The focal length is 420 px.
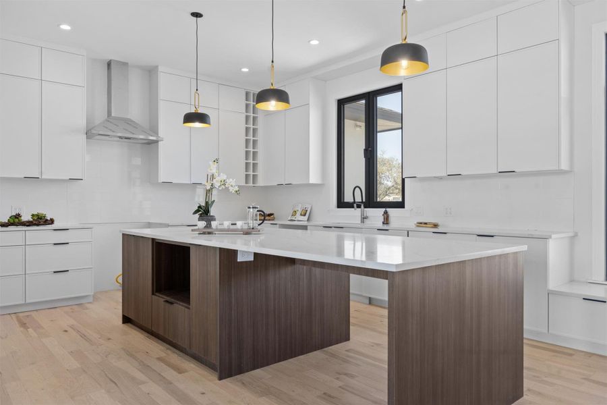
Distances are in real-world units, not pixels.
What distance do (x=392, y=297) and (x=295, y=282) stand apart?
1394mm

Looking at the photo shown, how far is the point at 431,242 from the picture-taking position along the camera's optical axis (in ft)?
8.20

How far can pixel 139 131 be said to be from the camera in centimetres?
525

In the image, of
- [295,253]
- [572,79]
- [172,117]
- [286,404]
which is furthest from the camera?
[172,117]

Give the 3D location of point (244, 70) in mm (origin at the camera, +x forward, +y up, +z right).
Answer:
(5781, 1827, -818)

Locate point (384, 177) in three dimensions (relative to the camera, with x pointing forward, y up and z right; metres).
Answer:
(5.40, 0.33, 1.05)

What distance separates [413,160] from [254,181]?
294 cm

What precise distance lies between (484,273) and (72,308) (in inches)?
169

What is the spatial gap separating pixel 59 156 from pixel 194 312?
3109 millimetres

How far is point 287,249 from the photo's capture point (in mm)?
2119

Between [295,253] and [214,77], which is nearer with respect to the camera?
[295,253]

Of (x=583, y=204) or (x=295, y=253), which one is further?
(x=583, y=204)

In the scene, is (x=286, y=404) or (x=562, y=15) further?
(x=562, y=15)

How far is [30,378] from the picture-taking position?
2676mm

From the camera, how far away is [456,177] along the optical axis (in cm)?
446

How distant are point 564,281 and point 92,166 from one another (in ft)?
17.7

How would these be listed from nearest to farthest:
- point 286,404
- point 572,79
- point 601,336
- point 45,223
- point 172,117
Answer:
point 286,404
point 601,336
point 572,79
point 45,223
point 172,117

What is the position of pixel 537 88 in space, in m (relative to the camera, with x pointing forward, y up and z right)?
(3.62, 0.99, 2.04)

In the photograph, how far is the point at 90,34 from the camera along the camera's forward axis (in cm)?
457

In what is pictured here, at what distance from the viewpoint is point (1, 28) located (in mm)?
4391

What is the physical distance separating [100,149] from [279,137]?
249 centimetres

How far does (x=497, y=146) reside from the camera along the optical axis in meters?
3.88

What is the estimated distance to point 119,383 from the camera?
8.57ft
